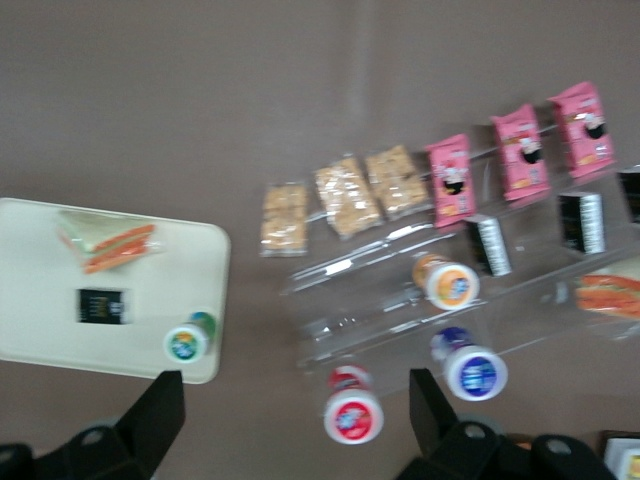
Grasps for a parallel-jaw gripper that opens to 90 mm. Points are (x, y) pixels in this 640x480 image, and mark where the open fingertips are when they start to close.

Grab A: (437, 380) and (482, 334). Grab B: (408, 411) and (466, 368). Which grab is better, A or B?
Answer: A

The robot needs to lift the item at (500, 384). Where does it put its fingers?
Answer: [[438, 387], [495, 341]]

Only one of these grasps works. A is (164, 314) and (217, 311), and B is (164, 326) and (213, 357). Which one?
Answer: B

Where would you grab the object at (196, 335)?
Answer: [[172, 320], [211, 354]]

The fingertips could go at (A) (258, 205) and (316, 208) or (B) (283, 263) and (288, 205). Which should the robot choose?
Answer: A

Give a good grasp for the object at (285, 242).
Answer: [[259, 217], [314, 219]]

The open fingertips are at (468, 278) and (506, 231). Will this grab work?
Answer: No

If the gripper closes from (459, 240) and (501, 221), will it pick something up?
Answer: Yes

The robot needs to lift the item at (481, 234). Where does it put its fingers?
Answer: [[466, 258], [505, 243]]

